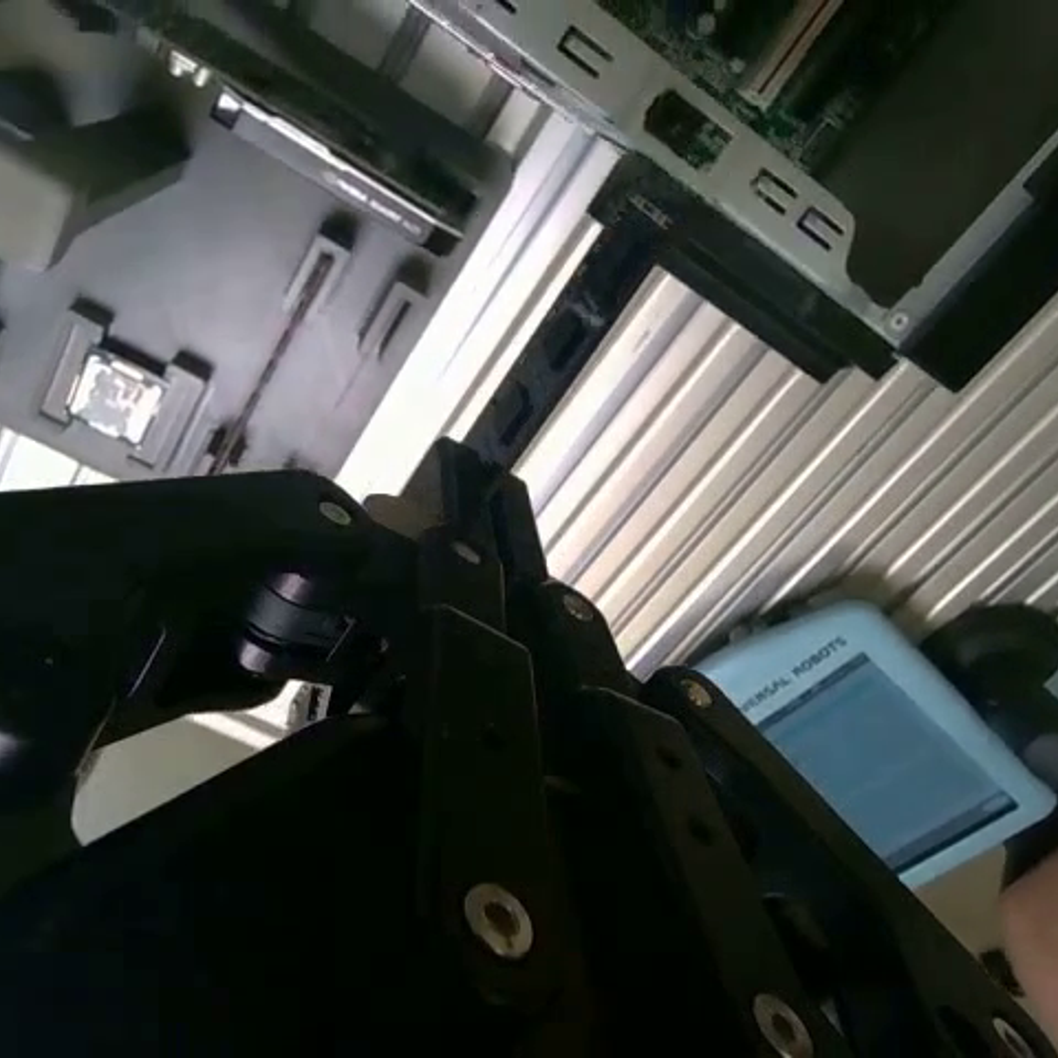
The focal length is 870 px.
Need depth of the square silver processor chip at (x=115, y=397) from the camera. 38.3 centimeters.
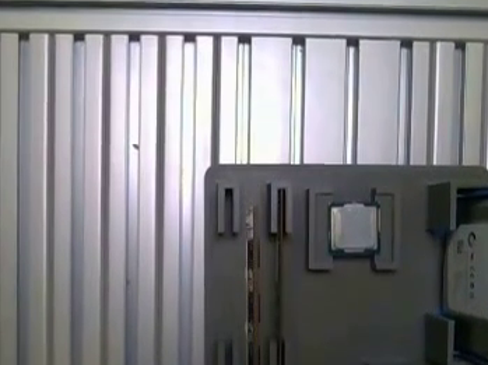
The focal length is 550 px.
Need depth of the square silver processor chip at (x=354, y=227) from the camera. 38.5 centimeters.
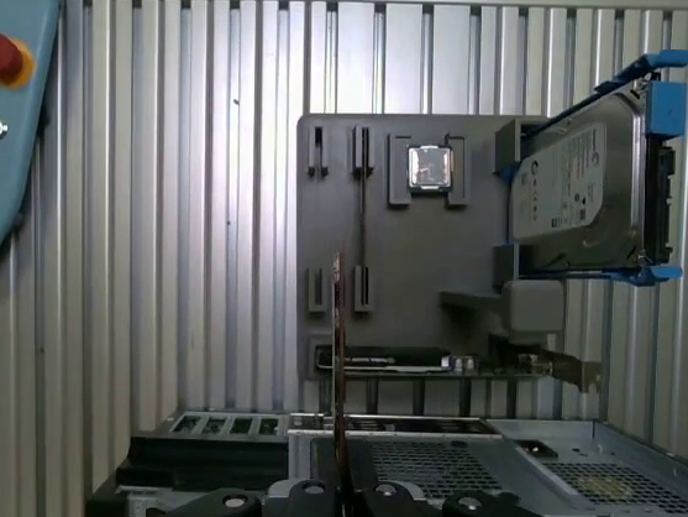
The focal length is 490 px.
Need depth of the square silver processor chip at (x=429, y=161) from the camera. 38.1 centimeters.
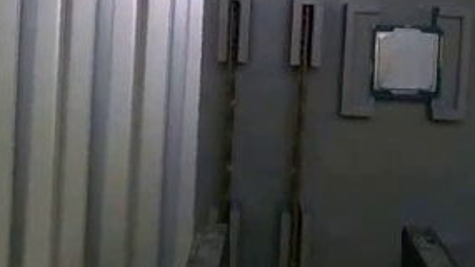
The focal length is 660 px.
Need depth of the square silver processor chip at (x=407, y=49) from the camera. 33.4 centimeters.
